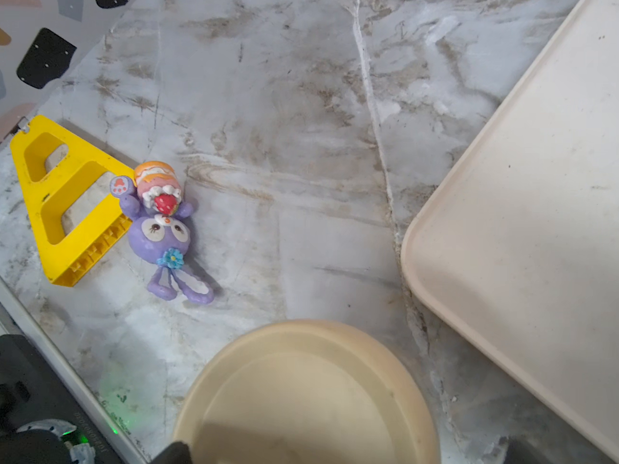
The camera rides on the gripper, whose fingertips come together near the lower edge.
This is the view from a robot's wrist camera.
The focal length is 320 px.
Prompt: Determine whether the gripper is lined up with the beige lid at pixel (306, 429) to a tolerance of 2 inches.
Response: Yes.

